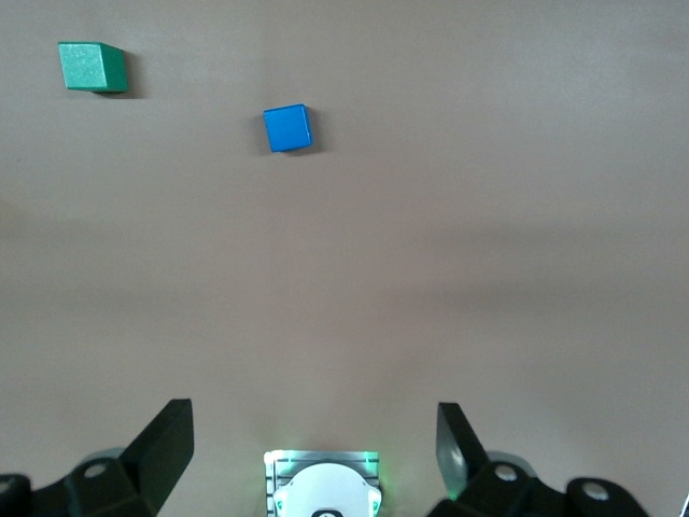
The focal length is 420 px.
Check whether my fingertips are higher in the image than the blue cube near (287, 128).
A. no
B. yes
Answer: A
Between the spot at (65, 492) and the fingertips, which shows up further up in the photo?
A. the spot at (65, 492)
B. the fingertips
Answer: B
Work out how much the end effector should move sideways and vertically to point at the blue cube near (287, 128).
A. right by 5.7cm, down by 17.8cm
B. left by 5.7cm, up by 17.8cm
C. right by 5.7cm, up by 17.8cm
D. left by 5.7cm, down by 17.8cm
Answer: B
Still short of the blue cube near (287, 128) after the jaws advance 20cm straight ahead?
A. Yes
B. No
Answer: A
